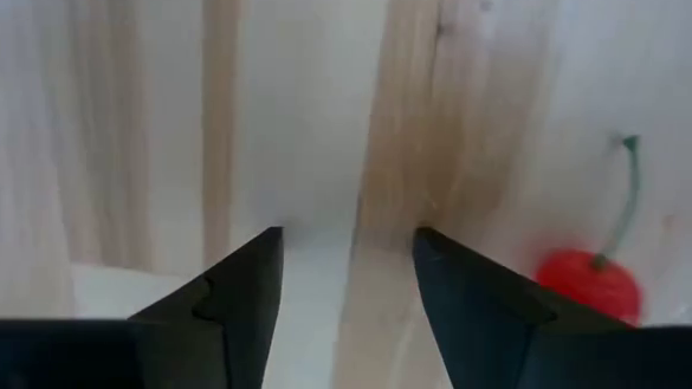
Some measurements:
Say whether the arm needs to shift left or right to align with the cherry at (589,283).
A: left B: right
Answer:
B
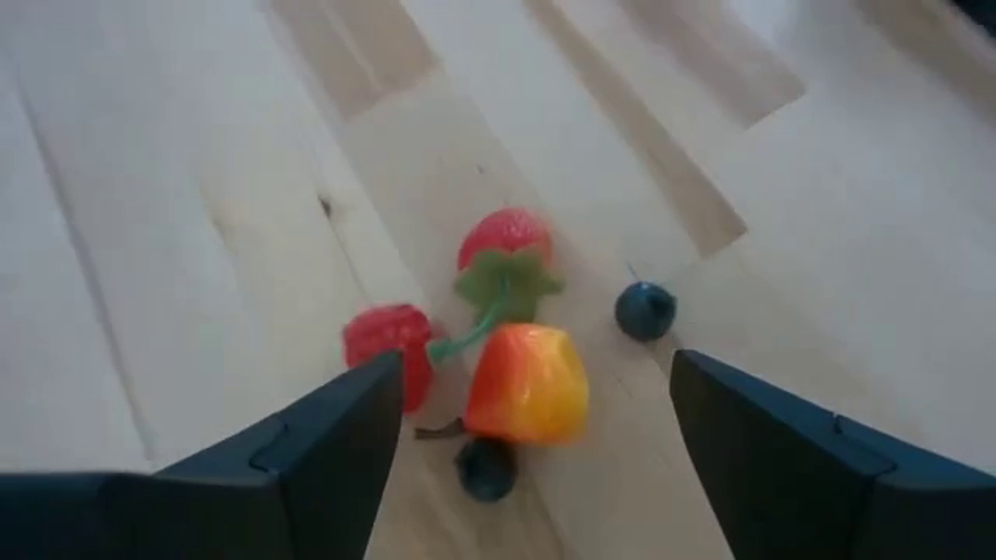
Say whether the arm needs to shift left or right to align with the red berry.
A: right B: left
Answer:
B
